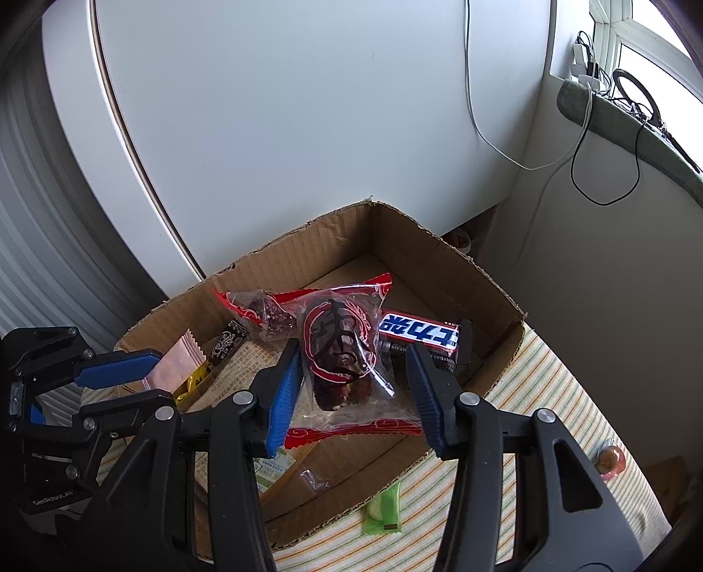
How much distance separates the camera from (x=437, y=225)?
0.439 m

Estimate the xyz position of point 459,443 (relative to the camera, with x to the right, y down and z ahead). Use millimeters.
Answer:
(31, 48, 63)

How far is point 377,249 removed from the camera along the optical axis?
259 millimetres

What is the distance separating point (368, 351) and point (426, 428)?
35 millimetres

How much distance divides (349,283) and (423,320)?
91mm

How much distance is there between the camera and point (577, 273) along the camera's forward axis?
1.439 ft

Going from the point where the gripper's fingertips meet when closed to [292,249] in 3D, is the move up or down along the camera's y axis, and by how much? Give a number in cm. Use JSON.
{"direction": "up", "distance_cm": 5.9}

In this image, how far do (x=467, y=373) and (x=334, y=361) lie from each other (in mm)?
136

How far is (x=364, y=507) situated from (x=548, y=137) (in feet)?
2.039

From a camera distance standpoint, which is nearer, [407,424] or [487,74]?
[407,424]

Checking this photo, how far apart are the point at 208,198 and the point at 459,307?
0.723ft

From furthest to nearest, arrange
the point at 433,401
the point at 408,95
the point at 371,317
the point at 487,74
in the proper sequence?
the point at 487,74 → the point at 408,95 → the point at 371,317 → the point at 433,401

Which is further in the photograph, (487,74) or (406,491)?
(487,74)

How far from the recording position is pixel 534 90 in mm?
323

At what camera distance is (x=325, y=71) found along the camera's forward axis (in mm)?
172

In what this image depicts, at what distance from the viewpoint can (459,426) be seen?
68 millimetres

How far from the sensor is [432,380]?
0.287ft

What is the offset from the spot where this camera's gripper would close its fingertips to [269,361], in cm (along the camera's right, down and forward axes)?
(-5.6, 1.8, 3.5)

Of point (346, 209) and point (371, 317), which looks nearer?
point (371, 317)

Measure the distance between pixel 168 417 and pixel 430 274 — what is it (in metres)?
0.199

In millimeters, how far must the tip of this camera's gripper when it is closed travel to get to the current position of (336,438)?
83

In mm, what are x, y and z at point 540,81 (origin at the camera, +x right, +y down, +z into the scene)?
(355, -373, 314)

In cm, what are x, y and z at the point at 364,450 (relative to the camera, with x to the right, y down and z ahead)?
(0.8, 11.7, 15.7)

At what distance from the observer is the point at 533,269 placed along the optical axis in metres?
0.553

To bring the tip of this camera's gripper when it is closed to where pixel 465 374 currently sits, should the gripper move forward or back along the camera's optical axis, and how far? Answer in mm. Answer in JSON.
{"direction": "forward", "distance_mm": 55}

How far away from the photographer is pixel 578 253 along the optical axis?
42.0cm

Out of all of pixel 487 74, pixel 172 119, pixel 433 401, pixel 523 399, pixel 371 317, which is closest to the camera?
pixel 433 401
